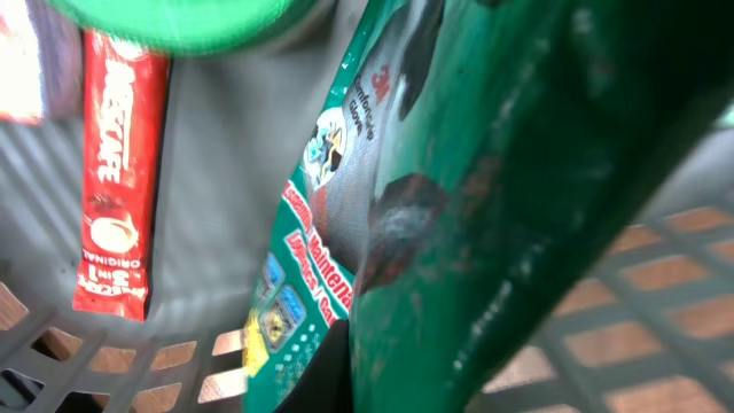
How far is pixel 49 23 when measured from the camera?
0.122m

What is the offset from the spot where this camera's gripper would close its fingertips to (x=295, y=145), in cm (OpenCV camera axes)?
(-3.0, -6.0, 6.5)

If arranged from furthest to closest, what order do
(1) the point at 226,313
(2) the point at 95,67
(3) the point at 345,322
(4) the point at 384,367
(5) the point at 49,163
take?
(1) the point at 226,313 > (5) the point at 49,163 > (2) the point at 95,67 > (3) the point at 345,322 > (4) the point at 384,367

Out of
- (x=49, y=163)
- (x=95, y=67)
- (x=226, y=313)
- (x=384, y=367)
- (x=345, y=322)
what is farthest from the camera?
(x=226, y=313)

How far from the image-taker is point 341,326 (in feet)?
0.288

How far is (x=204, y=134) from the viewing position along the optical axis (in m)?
0.156

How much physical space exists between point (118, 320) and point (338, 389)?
0.548 feet

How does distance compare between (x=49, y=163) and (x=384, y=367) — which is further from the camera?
(x=49, y=163)

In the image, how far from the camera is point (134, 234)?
0.524ft

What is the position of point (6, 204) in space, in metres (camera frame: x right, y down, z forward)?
(-0.155, -0.001, 0.158)

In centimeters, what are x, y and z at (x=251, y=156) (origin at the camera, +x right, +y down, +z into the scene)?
(-5.0, -2.2, 16.1)

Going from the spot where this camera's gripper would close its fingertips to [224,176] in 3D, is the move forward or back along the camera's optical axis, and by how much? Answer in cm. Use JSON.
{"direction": "forward", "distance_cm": 6.8}

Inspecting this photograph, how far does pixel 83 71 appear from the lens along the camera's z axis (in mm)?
136

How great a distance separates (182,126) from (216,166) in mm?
21

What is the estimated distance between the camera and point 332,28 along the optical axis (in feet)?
0.471

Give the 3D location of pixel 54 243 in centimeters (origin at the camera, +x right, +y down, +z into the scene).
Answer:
(-14.2, 1.6, 16.7)

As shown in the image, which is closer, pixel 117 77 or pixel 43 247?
pixel 117 77

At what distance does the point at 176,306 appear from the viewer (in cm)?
18.3

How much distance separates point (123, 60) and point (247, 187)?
65 mm

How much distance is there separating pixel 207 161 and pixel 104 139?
0.122 feet

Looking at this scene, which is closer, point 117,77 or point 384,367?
point 384,367

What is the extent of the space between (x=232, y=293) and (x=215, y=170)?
0.063 metres

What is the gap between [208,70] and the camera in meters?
0.147

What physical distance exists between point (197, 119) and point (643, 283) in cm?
19.6

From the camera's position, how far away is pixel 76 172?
6.12 inches

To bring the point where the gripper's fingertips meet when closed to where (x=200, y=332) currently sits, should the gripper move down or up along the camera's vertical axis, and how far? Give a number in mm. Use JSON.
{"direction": "down", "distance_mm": 28}

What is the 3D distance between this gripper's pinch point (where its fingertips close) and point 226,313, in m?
0.118
